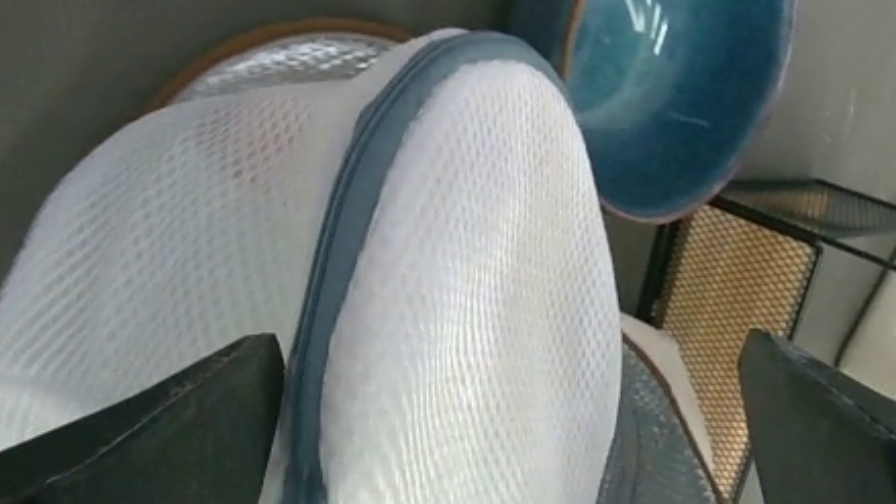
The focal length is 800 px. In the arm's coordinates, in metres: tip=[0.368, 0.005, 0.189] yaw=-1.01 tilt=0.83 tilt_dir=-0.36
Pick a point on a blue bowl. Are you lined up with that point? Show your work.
Blue bowl: pixel (658, 1)
Going straight down, the gripper lands at: (445, 317)
Error right in the image ≈ 0.215 m
Error up in the image ≈ 0.037 m
Image right, in the arm's axes = (cos(yaw), sin(yaw)) = (cos(-1.01), sin(-1.01)) = (0.532, -0.847)
Image up, in the arm's axes = (-sin(yaw), cos(yaw)) = (0.847, 0.532)
Move = error right × image right + error up × image up = 0.215 × (0.532, -0.847) + 0.037 × (0.847, 0.532) = (0.146, -0.162) m
Target = tip + move = (0.368, 0.005) + (0.146, -0.162) = (0.514, -0.157) m
Distance to move = √(0.146² + (-0.162)²) = 0.218 m
Lined up (within 0.02 m)? 0.218 ≥ 0.02, so no
